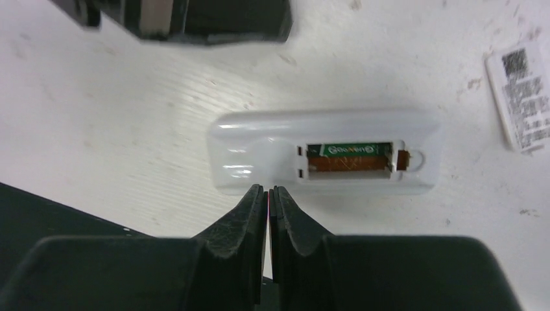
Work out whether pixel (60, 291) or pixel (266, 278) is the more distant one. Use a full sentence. Depth comparison of pixel (60, 291) and pixel (266, 278): the farther is pixel (266, 278).
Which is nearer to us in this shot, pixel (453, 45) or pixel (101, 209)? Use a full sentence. Of pixel (101, 209) and pixel (453, 45), the one nearer the lens is pixel (453, 45).
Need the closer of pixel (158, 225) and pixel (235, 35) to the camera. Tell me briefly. Depth-wise, of pixel (158, 225) and pixel (235, 35), the nearer is pixel (235, 35).
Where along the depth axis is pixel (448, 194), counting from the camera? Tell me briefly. Judging by eye, pixel (448, 194) is 6.9 inches from the camera.
